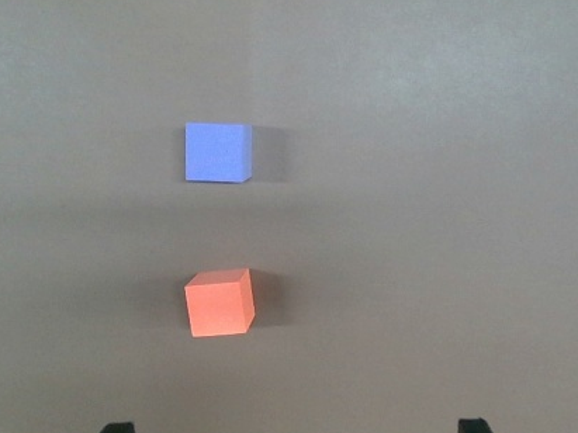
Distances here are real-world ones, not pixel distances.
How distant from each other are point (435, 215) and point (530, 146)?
0.133m

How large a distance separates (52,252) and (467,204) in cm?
50.4

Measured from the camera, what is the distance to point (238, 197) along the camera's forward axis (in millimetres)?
649

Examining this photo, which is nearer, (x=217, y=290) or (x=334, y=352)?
(x=217, y=290)

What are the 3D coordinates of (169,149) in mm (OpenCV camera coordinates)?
(-138, -77, 648)

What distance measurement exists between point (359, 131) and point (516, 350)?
329 mm

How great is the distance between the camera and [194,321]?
2.026 feet

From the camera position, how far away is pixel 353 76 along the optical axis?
1.997ft

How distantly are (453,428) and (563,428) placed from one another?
13.9 centimetres

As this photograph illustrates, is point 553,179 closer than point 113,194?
Yes

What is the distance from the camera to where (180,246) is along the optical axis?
66.8 centimetres

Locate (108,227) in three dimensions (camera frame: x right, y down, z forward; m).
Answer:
(-0.216, 0.013, 0.674)

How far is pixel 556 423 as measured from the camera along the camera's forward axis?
0.652 m

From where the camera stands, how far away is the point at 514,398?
2.142 ft

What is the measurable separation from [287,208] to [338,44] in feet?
0.637

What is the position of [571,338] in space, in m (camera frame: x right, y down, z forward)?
(0.344, 0.148, 0.631)

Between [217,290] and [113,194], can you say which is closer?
[217,290]

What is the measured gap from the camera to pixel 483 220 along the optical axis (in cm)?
61.9

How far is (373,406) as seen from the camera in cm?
67.7

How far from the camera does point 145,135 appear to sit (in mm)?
649

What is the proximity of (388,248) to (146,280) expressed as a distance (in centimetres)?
29.8
